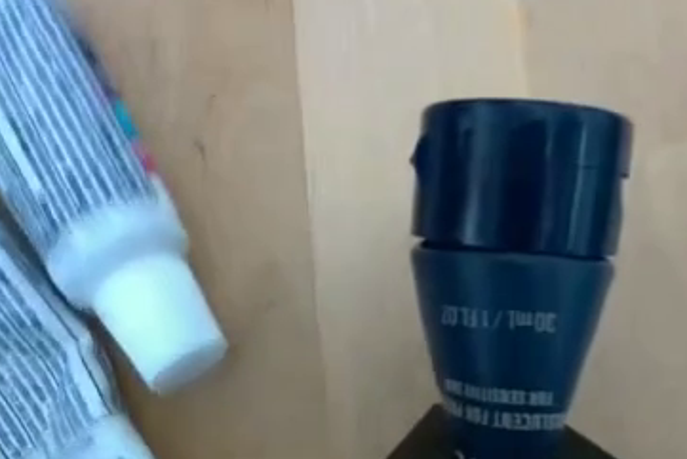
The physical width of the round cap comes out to 1.7 centimeters.
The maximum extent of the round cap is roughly 2.5 centimeters.
